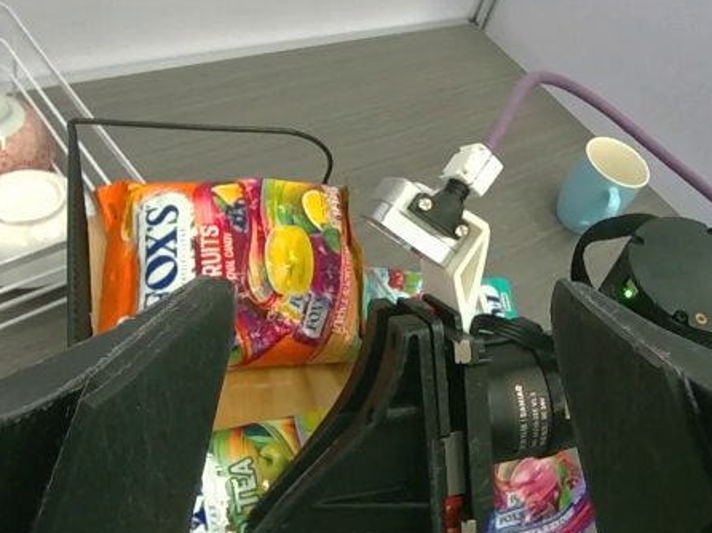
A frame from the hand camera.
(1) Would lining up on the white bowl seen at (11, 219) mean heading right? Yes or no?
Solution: No.
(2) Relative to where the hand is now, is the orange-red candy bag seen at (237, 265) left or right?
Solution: Left, no doubt.
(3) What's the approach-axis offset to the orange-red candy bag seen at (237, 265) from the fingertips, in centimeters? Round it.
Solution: Looks like 13 cm.
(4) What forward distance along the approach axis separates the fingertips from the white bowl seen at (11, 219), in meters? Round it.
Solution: Around 0.23 m forward.
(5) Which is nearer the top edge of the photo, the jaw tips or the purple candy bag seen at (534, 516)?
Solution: The jaw tips are nearer the top of the photo than the purple candy bag seen at (534, 516).
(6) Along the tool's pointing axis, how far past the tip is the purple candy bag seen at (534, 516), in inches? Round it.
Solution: Around 2 in forward.
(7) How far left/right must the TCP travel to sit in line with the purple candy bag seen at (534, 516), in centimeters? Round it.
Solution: Best guess: 10 cm to the right.
